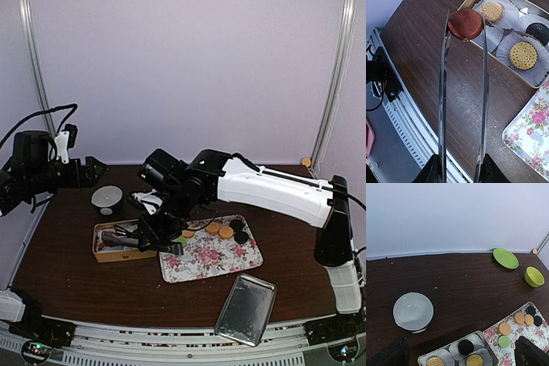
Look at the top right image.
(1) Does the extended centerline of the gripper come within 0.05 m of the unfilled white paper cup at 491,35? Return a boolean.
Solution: False
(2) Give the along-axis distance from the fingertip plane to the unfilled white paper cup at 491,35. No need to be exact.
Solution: The unfilled white paper cup at 491,35 is 18 cm ahead.
